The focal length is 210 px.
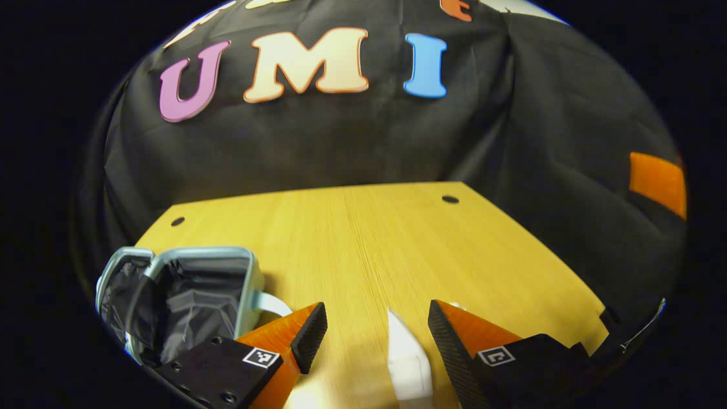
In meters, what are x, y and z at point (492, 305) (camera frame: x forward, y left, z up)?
(0.201, -0.166, -0.147)

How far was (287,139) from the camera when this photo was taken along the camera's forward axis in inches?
21.21

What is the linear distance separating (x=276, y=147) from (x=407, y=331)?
1.906ft

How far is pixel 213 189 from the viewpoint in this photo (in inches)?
22.04

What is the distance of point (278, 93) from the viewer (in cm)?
45.9

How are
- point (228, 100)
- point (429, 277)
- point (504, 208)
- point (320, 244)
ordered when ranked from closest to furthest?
point (429, 277) → point (320, 244) → point (228, 100) → point (504, 208)

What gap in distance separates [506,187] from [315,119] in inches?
33.41

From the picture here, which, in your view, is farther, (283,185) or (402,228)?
(283,185)

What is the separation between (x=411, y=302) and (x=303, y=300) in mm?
136

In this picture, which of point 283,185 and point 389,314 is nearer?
point 389,314

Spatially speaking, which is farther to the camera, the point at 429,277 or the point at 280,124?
the point at 280,124

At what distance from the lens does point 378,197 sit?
0.519 meters

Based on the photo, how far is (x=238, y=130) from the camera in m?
0.488

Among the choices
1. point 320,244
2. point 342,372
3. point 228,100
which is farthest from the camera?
point 228,100

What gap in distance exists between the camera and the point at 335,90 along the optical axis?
490 millimetres

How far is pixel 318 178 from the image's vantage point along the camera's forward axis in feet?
2.046

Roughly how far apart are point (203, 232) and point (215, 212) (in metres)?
0.103

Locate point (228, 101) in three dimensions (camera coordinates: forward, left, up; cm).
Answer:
(43.0, 38.9, 34.0)

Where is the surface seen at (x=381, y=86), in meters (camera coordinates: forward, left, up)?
(0.505, -0.044, 0.384)

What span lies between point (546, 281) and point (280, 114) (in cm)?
73.0

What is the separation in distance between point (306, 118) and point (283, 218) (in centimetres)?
31.9

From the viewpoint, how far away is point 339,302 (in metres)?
0.227

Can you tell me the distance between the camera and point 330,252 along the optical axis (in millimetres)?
321
